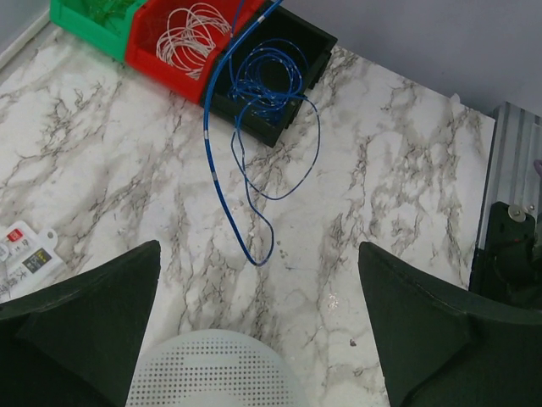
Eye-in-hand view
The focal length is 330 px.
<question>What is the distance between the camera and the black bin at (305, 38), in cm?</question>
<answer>49.1 centimeters</answer>
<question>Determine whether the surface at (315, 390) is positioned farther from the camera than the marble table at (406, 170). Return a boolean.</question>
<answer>false</answer>
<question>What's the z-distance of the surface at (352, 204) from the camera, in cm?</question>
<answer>48.0 centimeters</answer>
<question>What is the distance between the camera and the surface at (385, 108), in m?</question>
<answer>0.553 meters</answer>
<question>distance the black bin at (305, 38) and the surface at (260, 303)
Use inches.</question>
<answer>15.1 inches</answer>
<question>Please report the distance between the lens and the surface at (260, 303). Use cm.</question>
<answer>41.0 centimeters</answer>
